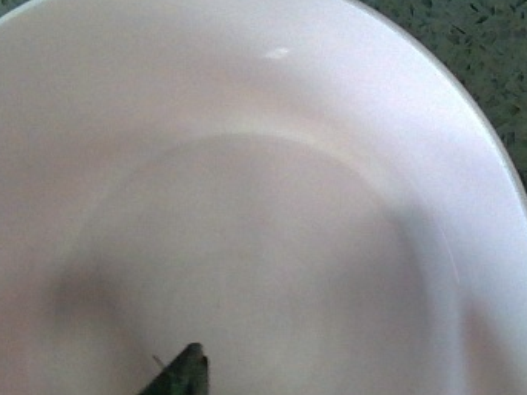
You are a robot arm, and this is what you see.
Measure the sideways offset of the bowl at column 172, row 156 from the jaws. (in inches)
Left: 1.7 in

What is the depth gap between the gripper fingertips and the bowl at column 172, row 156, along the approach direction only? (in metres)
0.052 m

